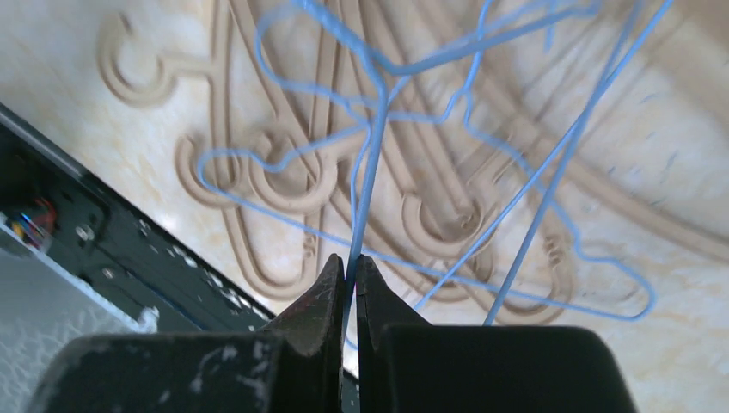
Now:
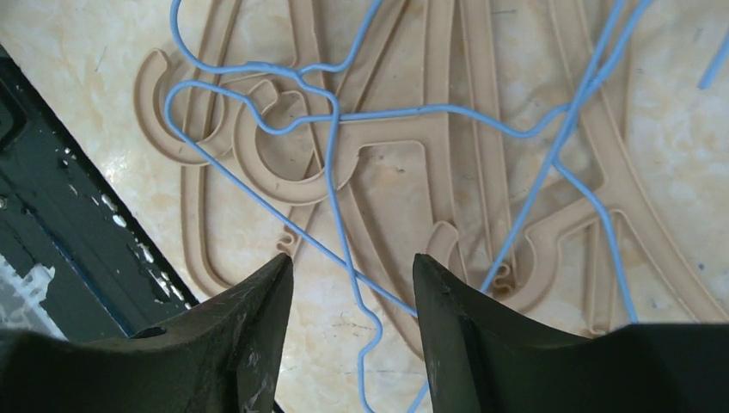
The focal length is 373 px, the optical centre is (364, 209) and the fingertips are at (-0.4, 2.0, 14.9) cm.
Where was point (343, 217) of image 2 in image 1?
[342, 212]
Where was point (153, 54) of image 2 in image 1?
[181, 141]
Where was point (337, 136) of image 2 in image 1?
[318, 158]
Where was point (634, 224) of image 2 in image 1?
[541, 156]
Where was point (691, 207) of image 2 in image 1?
[585, 128]
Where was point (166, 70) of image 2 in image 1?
[193, 148]
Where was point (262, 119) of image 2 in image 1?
[266, 162]
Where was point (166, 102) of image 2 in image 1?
[199, 171]
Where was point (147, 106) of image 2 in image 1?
[187, 176]
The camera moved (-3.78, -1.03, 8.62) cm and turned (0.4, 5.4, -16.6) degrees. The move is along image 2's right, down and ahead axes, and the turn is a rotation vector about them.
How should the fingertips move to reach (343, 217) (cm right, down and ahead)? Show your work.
Same point in image 1: (342, 212)
Lens distortion: small
Corrected for the turn = (342, 212) rotated by (-0.4, -5.4, 16.6) degrees = (307, 203)
Shift in x = 307 − 343 = -36 px
Pixels from centre = 307 − 364 = -57 px
Depth = (focal length × move right − pixels from centre × move ahead) ÷ shift = (373 × (-3.78) − (-57) × 8.62) ÷ (-36) = (-1409.94 − (-491.34)) ÷ (-36) = -918.6 ÷ (-36) = 25.5 cm
Right of the camera = (x − centre x) × depth ÷ focal length = (343 − 364) × 25.5 ÷ 373 = -1.4 cm
Down from the camera = (y − centre y) × depth ÷ focal length = (217 − 209) × 25.5 ÷ 373 = 0.5 cm
Offset = (right, down, depth) − fingertips = (-1.4, 0.5, 25.5) − (-0.4, 2.0, 14.9) = (-1.0, -1.5, 10.6) cm
If I closed now, would that point be between the fingertips? no
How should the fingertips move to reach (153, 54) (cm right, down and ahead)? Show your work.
Same point in image 1: (181, 141)
Lens distortion: small
Corrected for the turn = (181, 141) rotated by (-0.4, -5.4, 16.6) degrees = (165, 83)
Shift in y = 83 − 54 = 29 px
Pixels from centre = 83 − 209 = -126 px
Depth = (focal length × move down − pixels from centre × move ahead) ÷ shift = (373 × (-1.03) − (-126) × 8.62) ÷ 29 = (-384.19 − (-1086.12)) ÷ 29 = 701.93 ÷ 29 = 24.2 cm
Right of the camera ≈ -13.9 cm
Down from the camera ≈ -10.2 cm
Offset = (right, down, depth) − fingertips = (-13.9, -10.2, 24.2) − (-0.4, 2.0, 14.9) = (-13.5, -12.2, 9.3) cm
If I closed now, would that point be between the fingertips? no
